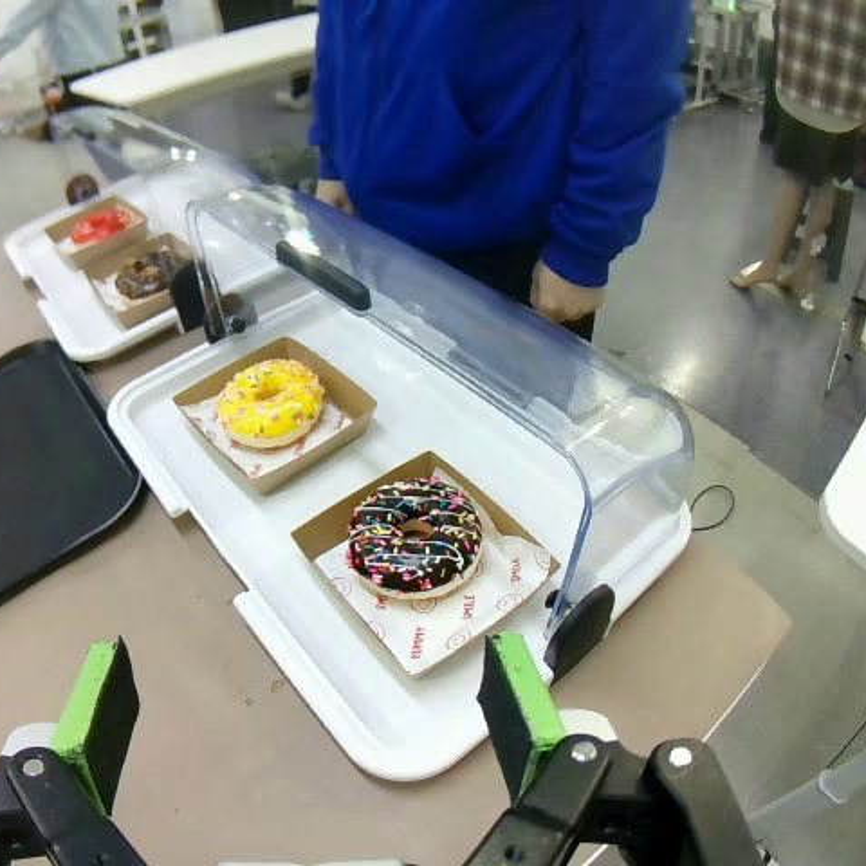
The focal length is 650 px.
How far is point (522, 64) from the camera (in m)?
0.539
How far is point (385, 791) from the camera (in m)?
0.358
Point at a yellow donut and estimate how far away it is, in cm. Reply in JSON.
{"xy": [273, 401], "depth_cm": 55.4}
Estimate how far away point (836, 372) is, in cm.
167.8
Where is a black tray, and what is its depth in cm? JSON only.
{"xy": [6, 473], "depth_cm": 58.2}
